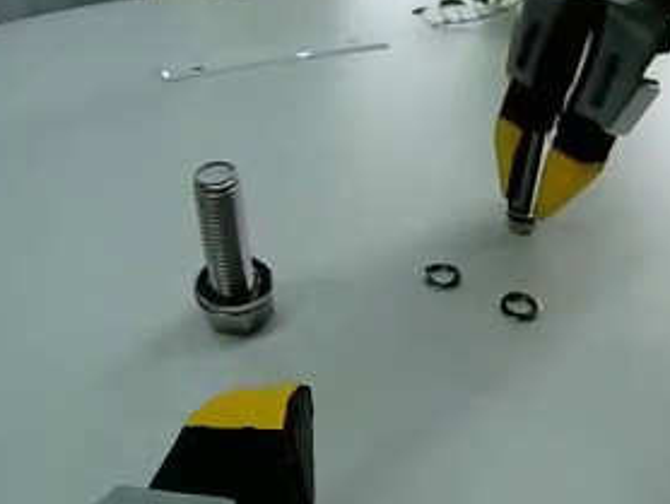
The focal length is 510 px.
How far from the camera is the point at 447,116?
0.432 meters

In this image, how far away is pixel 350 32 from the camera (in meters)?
0.689

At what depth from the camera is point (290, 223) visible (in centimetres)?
28.9

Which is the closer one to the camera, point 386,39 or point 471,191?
point 471,191

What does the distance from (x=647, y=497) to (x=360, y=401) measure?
4.32 inches

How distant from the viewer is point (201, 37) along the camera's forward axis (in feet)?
2.127

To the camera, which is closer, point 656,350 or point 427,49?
point 656,350

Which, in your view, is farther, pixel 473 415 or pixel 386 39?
pixel 386 39

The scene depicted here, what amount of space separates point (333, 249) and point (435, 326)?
2.89 inches

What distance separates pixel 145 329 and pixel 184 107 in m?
0.270

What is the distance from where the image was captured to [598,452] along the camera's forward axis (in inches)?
6.29

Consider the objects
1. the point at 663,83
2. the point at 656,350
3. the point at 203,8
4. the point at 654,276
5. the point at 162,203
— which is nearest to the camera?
the point at 656,350

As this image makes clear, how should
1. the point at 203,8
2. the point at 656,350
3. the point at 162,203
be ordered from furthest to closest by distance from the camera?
the point at 203,8, the point at 162,203, the point at 656,350

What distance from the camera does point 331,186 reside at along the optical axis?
0.324 metres

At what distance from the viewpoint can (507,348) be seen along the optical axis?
207mm

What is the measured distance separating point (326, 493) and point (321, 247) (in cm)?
13.9

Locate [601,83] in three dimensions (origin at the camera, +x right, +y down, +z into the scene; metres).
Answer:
(0.120, -0.078, 0.202)

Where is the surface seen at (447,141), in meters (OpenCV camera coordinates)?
(0.086, -0.086, 0.385)

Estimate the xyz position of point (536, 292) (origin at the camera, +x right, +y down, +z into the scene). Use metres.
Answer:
(0.097, 0.021, 0.236)

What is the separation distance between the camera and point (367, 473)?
164mm

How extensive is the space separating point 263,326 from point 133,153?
0.680ft

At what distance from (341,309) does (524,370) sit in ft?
0.276

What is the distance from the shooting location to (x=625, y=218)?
28.9 centimetres
